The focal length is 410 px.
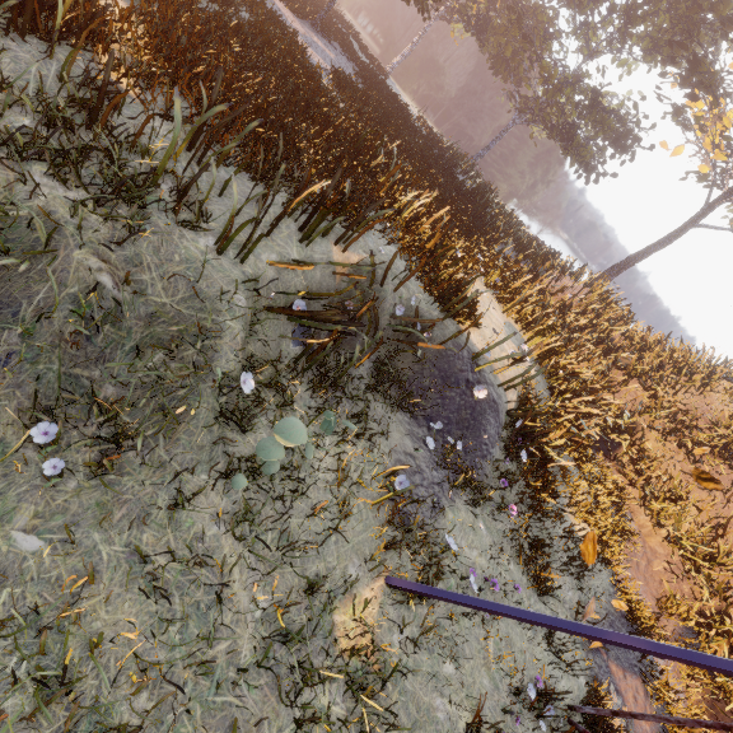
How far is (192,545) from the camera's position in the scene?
3869mm

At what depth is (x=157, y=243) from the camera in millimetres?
4213

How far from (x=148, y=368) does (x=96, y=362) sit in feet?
1.43

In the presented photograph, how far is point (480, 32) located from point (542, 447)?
39281 millimetres

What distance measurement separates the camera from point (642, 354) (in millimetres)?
17163

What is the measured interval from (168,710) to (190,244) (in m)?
4.21

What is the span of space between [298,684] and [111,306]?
387 centimetres

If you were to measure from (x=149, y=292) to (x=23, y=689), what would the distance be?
10.4 feet

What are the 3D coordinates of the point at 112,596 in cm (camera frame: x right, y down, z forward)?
(-200, 181, 327)

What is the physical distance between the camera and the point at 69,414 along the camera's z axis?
11.9ft

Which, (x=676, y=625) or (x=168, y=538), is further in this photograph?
(x=676, y=625)

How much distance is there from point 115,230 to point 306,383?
3.21 metres

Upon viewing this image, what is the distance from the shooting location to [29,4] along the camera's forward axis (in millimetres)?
4410

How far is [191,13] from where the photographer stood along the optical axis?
8.44 m

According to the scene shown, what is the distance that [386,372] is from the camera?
26.5 ft

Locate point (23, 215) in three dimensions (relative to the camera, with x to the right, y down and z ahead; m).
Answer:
(-2.97, -1.31, 3.55)

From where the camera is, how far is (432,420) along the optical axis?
8052 millimetres

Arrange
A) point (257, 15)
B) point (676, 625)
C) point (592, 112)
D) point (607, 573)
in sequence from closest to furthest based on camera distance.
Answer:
point (607, 573), point (676, 625), point (257, 15), point (592, 112)

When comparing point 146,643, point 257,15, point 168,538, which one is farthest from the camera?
point 257,15

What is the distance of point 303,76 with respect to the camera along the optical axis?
38.4 ft

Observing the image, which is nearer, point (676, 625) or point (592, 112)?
point (676, 625)

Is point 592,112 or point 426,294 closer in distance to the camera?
point 426,294

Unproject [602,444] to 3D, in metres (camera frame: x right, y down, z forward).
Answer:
(8.85, 2.92, 15.16)
